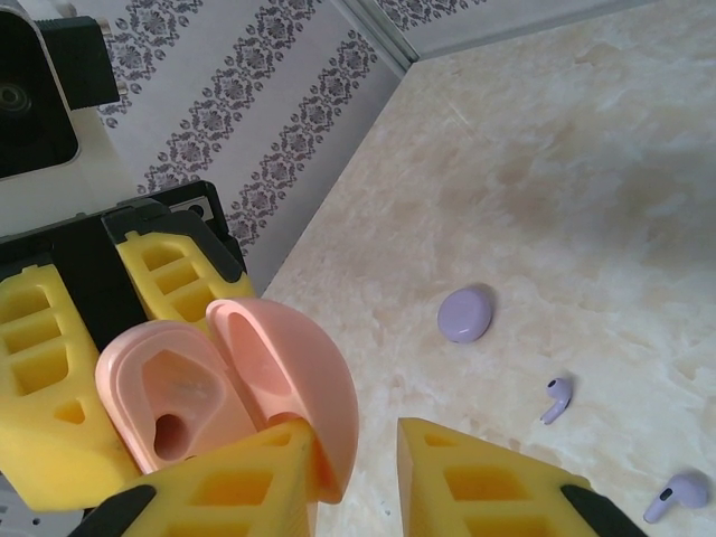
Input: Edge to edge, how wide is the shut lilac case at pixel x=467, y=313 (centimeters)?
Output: That'd be about 5.0 centimeters.
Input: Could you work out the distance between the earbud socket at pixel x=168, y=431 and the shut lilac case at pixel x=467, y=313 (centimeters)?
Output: approx 31.5 centimeters
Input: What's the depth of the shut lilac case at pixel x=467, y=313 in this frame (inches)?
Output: The depth is 14.7 inches.
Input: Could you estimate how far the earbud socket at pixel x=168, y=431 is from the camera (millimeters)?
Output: I'd say 87 millimeters.
